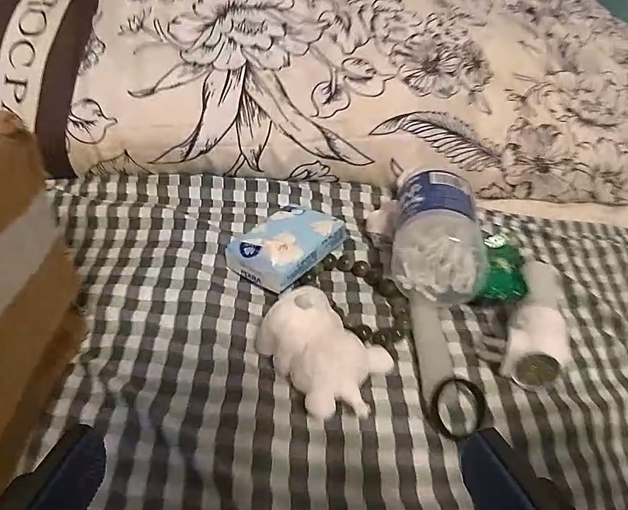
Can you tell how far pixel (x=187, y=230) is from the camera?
~30.6 centimeters
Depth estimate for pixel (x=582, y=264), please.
~33.4 centimeters
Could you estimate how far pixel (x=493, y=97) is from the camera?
~37.2 centimeters
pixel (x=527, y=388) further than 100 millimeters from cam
yes
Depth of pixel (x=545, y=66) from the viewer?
~39.5 centimeters
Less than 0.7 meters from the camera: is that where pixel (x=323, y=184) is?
yes
